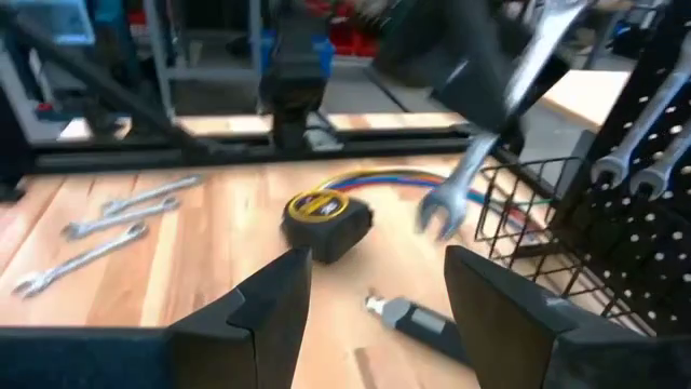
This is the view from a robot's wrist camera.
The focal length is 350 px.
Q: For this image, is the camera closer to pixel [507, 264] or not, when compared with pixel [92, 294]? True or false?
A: False.
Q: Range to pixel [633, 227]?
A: The camera is 0.337 meters from pixel [633, 227].
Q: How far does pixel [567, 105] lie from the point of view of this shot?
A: It's 1.010 meters away.
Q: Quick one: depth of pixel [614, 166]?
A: I'd say 0.315 meters.
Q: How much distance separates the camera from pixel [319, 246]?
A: 0.343 meters, roughly.
